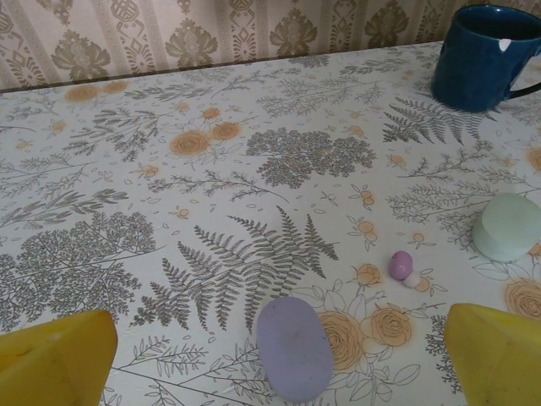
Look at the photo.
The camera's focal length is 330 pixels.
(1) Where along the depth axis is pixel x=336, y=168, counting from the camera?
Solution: 32.3cm
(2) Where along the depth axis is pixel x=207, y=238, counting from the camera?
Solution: 27.1cm
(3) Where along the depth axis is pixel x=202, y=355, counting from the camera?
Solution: 21.3cm
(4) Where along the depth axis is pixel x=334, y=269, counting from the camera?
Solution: 25.3cm
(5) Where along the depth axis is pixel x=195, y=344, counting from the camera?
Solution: 21.7cm
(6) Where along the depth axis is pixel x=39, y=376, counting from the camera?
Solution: 6.7cm
